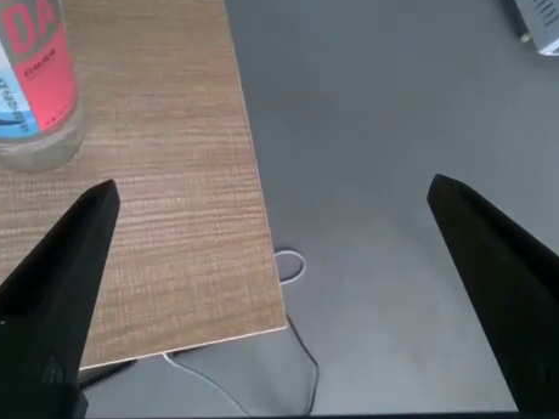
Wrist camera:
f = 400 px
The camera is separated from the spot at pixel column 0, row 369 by 63 mm.
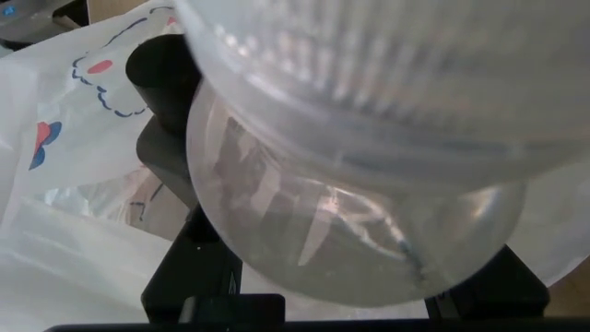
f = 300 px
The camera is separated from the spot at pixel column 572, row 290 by 176 mm.
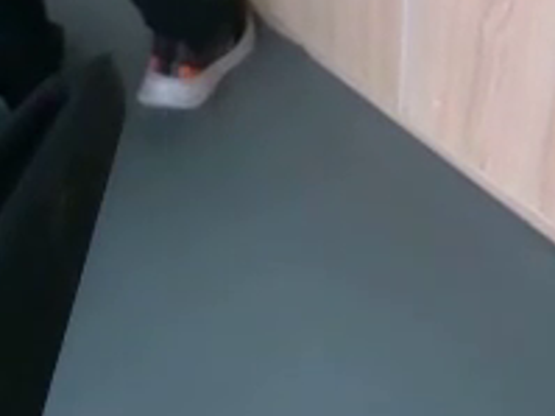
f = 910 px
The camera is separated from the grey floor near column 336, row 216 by 1134 mm.
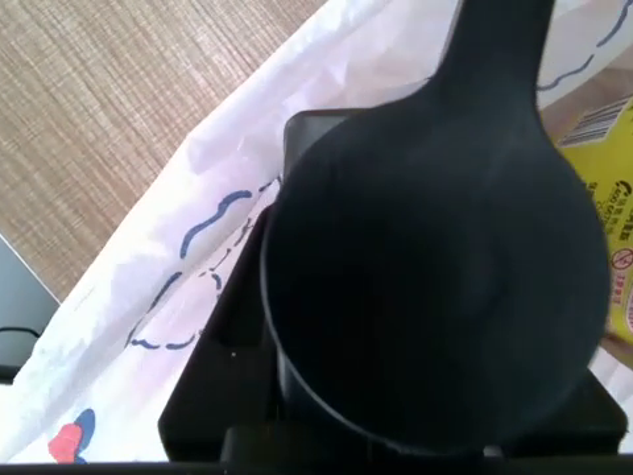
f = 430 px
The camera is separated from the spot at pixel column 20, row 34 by 181 mm.
